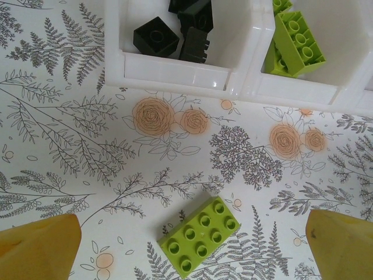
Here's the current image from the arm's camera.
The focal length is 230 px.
<question>Quick question, how long is the lime brick @ (199, 235) in centimetres?</question>
<answer>6.3 cm</answer>
<question>width check, the lime brick @ (199, 235) vs 8 cm: is it wider
True or false?</question>
<answer>false</answer>
<question>Tell me the distance from the camera to the lime brick @ (199, 235). I need it in centimetres.</question>
<answer>18.3 cm</answer>
